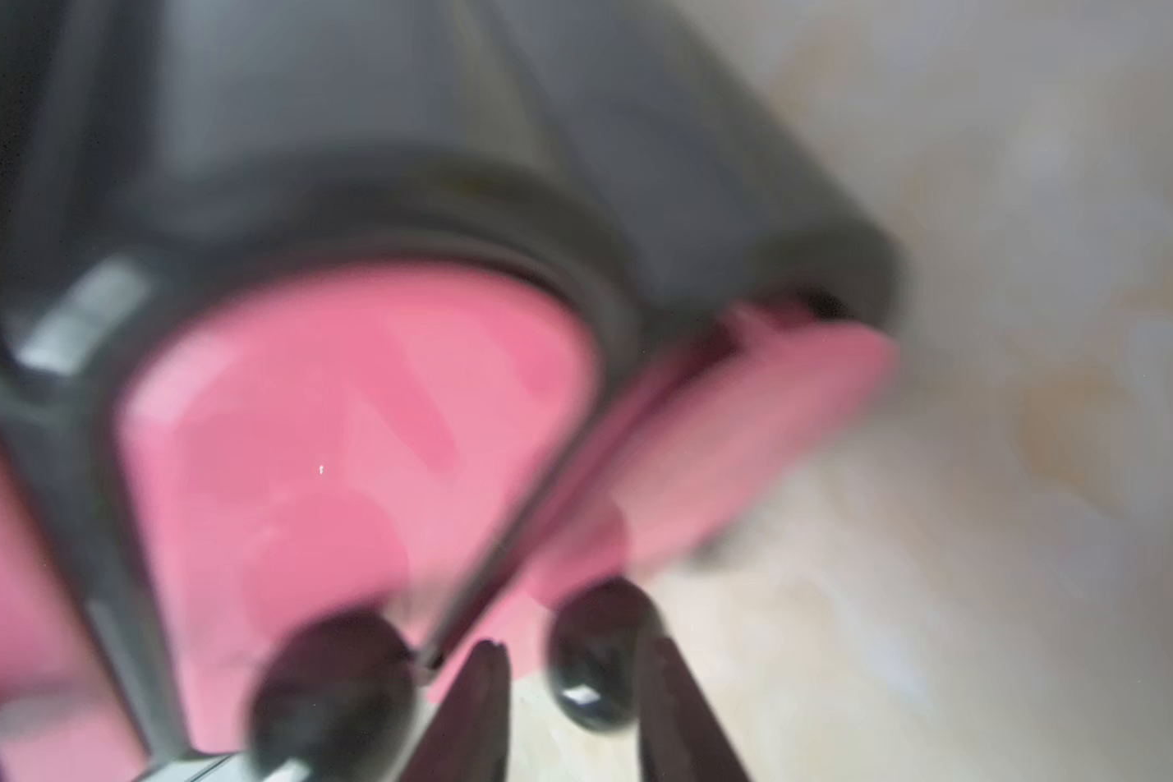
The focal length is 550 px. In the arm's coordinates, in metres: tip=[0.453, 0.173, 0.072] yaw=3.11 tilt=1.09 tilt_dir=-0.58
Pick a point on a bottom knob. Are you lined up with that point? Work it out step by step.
Bottom knob: pixel (596, 654)
Going straight down, the gripper lands at: (786, 576)
Gap right in the picture ≈ -0.011 m
Gap up in the picture ≈ -0.009 m
Picture right, in the arm's axes = (cos(yaw), sin(yaw)) = (cos(3.11), sin(3.11)) = (-1.000, 0.032)
Picture up, in the arm's axes = (-sin(yaw), cos(yaw)) = (-0.032, -1.000)
Move = gap right * picture right + gap up * picture up = -0.011 * (-1.000, 0.032) + (-0.009) * (-0.032, -1.000) = (0.011, 0.009) m
Target = tip + move = (0.453, 0.173) + (0.011, 0.009) = (0.464, 0.182) m
Length of the move = sqrt(0.011^2 + 0.009^2) = 0.014 m
Lined up (within 0.02 m)? 0.014 < 0.02, so yes
